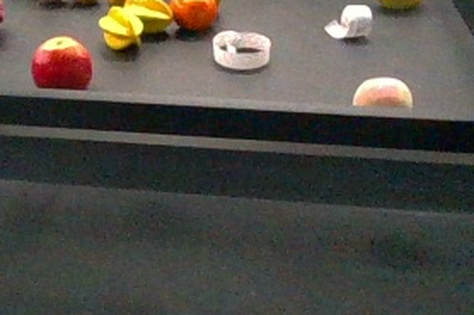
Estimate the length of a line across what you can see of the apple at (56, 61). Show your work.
True size ≈ 9.0 cm
Edge pixels: (33, 61), (91, 63)
Size in pixels = √((91 - 33)² + (63 - 61)²) = 58 px
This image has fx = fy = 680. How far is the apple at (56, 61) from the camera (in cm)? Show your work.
Depth = focal length · true size / size in pixels = 680 · 9.0 / 58 = 105.5 cm
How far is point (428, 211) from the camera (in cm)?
78.8
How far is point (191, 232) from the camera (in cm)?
77.1
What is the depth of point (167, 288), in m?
0.696
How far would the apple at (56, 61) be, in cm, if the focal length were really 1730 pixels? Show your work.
Depth = focal length · true size / size in pixels = 1730 · 9.0 / 58 = 268.4 cm
